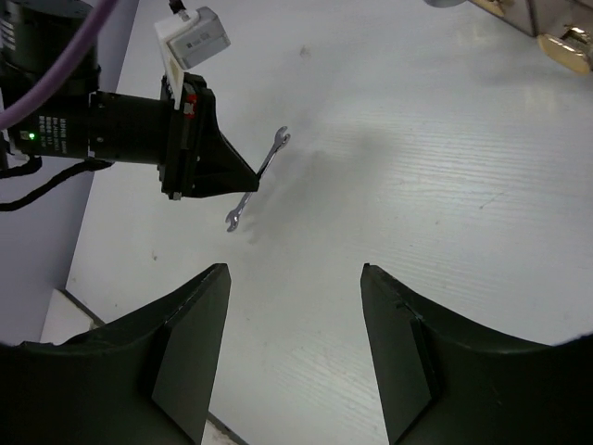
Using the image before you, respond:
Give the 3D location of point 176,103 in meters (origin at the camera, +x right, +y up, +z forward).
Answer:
(-0.090, 0.091, 0.282)

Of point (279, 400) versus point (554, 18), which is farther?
point (279, 400)

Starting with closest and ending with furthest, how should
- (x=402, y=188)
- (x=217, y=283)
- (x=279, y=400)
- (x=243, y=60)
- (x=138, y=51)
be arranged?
(x=217, y=283) → (x=402, y=188) → (x=279, y=400) → (x=243, y=60) → (x=138, y=51)

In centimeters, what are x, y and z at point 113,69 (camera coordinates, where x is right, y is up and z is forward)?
(-37.0, 31.3, 74.4)

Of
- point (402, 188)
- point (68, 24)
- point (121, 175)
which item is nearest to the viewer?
point (68, 24)

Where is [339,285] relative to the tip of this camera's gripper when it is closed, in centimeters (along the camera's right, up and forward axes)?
(4.4, -4.0, 19.9)

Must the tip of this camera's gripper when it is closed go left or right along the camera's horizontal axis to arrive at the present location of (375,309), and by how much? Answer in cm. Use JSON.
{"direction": "right", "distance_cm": 2.7}

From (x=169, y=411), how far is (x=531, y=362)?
0.07m

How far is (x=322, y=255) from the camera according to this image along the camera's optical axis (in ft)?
1.20

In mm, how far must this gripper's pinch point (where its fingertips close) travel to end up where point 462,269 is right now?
189

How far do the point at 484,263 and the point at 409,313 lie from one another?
21.9 cm

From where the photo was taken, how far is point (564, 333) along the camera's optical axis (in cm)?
23.9

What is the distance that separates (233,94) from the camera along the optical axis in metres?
0.49

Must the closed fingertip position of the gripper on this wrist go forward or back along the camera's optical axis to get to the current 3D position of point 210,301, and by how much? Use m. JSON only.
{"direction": "back", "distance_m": 0.030}

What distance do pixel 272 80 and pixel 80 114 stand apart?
24.9cm

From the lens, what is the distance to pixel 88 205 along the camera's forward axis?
0.72 m

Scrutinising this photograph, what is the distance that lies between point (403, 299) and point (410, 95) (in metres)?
0.28

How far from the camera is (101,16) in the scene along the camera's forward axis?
9.00 inches

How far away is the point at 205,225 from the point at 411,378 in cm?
42.9

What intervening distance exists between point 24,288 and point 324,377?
2.182 ft

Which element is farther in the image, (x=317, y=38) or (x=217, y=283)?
(x=317, y=38)

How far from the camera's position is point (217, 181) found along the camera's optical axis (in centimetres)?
35.4

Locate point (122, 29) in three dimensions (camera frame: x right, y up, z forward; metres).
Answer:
(-0.350, 0.394, 0.742)

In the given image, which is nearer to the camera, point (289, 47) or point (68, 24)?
point (68, 24)

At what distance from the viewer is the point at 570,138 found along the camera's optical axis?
25.5cm

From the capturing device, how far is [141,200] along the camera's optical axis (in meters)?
0.59

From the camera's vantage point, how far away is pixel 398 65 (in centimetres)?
34.7
